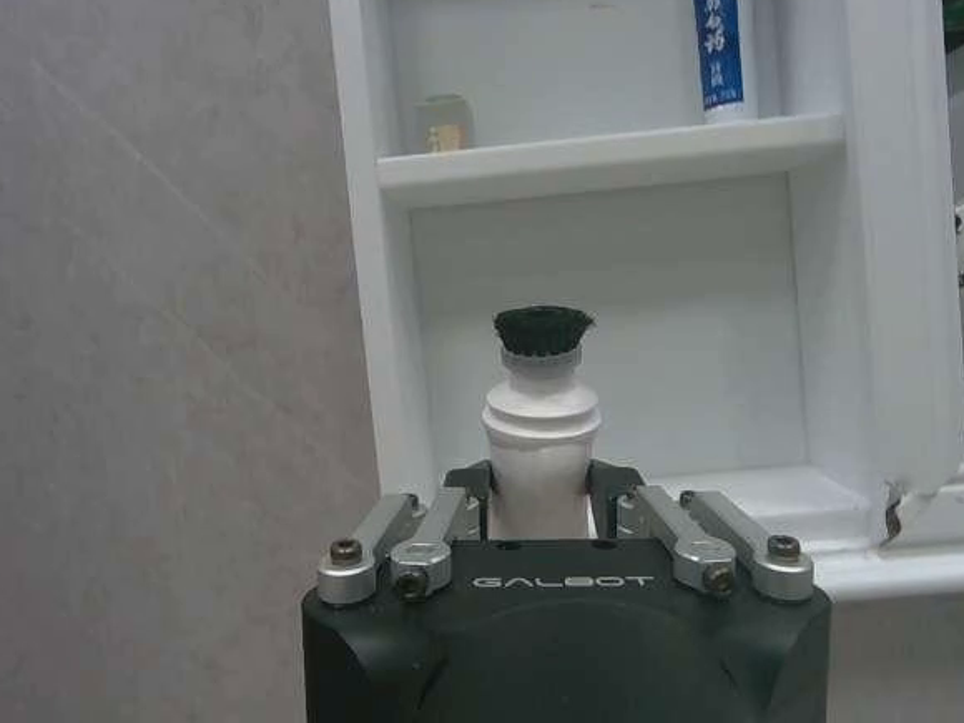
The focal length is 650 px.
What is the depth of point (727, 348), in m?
0.455
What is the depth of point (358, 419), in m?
0.475
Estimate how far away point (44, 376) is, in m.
0.483
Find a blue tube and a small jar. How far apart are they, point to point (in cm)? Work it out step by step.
Blue tube: at (718, 17), depth: about 40.9 cm
Small jar: at (444, 123), depth: about 39.6 cm
Gap across the image: about 18.7 cm
Depth gap = 40.9 - 39.6 = 1.3 cm
Distance = sqrt(gap across the image^2 + depth gap^2) = sqrt(18.7^2 + 1.3^2) = 18.7 cm
